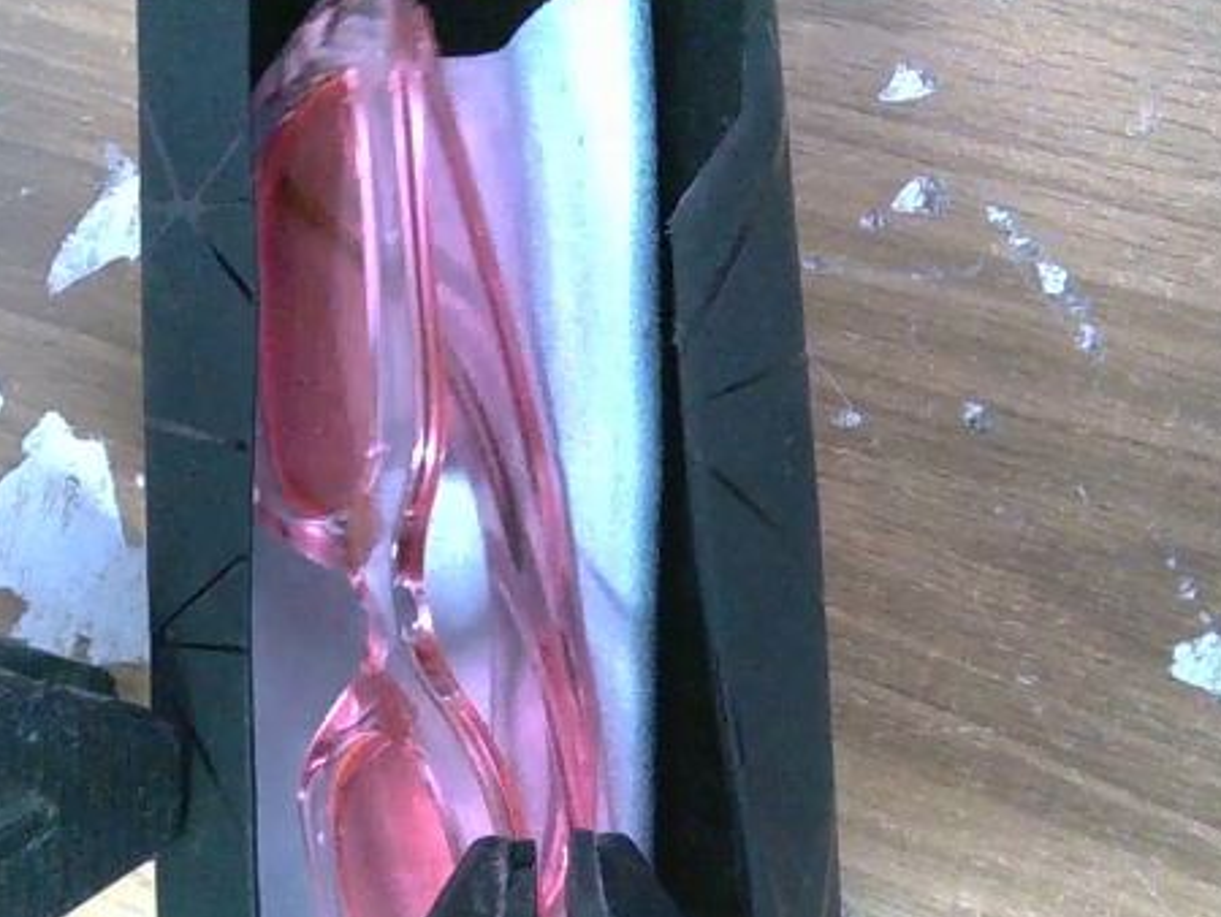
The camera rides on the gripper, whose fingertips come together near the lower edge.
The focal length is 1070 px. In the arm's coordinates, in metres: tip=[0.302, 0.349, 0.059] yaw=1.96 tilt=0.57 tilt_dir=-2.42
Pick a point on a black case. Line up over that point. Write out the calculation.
Black case: at (744, 836)
Going straight down, the gripper lands at: (580, 858)
Gap right in the picture ≈ 0.018 m
Gap up in the picture ≈ 0.007 m
Picture right, in the arm's axes = (cos(yaw), sin(yaw)) = (cos(1.96), sin(1.96)) = (-0.379, 0.925)
Picture up, in the arm's axes = (-sin(yaw), cos(yaw)) = (-0.925, -0.379)
Move = gap right · picture right + gap up · picture up = 0.018 · (-0.379, 0.925) + 0.007 · (-0.925, -0.379) = (-0.013, 0.014) m
Target = tip + move = (0.302, 0.349) + (-0.013, 0.014) = (0.289, 0.363) m
Distance to move = √((-0.013)² + 0.014²) = 0.019 m
Lined up before the move (within 0.02 m)? 0.019 < 0.02, so yes
